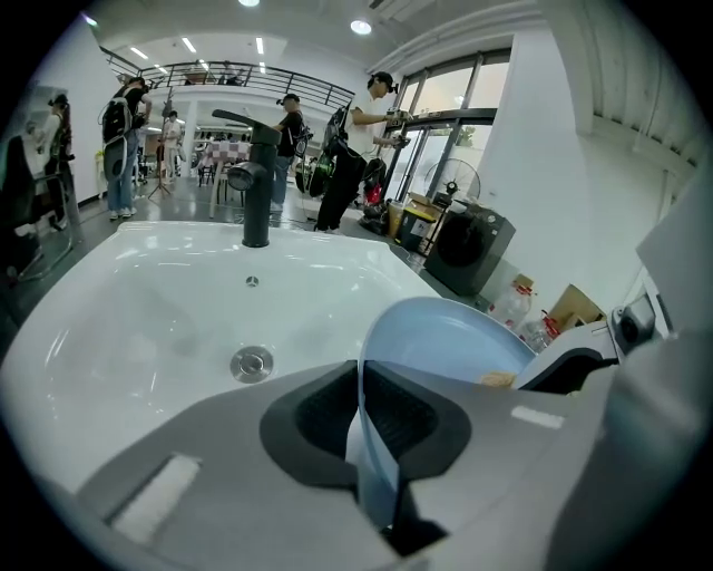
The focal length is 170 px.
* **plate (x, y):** (x=446, y=341)
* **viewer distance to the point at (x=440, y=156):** 246 cm.
